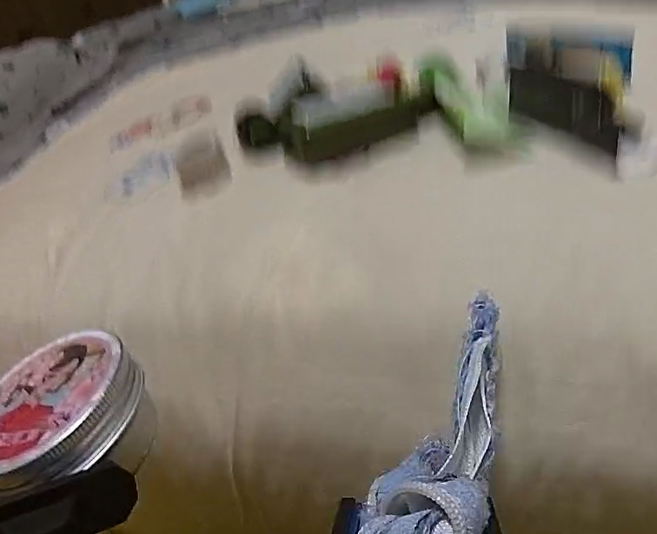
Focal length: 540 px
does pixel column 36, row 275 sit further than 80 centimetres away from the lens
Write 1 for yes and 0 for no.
0
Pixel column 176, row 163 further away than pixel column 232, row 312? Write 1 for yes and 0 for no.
1
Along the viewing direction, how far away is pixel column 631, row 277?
18 centimetres
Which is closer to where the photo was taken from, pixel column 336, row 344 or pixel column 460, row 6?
pixel column 336, row 344
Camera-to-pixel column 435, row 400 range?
18 centimetres
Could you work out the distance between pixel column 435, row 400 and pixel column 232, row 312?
10 centimetres
